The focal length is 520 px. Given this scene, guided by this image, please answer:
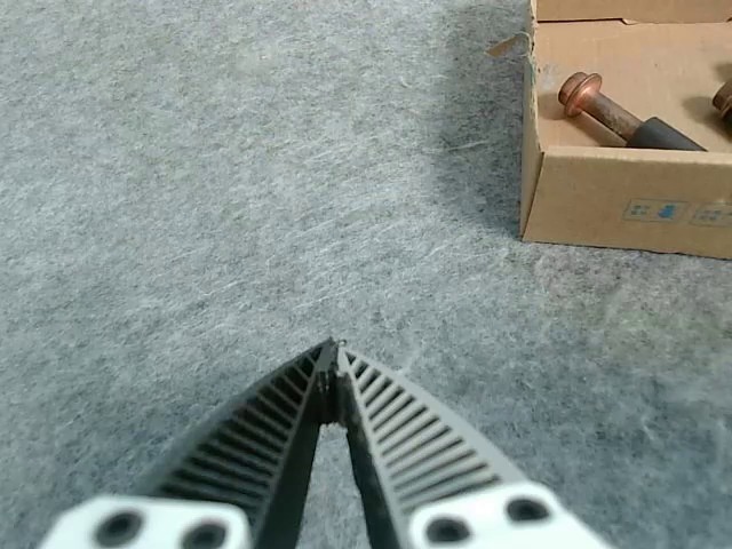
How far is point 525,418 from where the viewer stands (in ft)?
0.568

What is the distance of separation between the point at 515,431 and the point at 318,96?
195mm

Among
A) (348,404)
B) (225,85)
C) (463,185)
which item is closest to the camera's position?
(348,404)

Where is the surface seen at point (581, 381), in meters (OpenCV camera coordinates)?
(0.074, 0.036, 0.177)

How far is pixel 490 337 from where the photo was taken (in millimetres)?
190

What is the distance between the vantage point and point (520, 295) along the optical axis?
0.197 metres

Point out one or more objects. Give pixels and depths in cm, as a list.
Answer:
- box (618,190): 17.5 cm

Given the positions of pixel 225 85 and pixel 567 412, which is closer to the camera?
pixel 567 412

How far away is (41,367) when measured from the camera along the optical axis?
20.9cm

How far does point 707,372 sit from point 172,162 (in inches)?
9.76

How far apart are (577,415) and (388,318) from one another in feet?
0.241

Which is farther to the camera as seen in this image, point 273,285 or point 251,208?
point 251,208

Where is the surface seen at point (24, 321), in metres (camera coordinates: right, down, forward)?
(-0.147, 0.020, 0.222)

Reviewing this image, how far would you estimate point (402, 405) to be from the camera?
0.103m

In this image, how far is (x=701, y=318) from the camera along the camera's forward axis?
18.4 cm

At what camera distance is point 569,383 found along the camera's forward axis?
17.7cm

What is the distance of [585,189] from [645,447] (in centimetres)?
8.6

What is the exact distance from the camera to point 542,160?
171mm
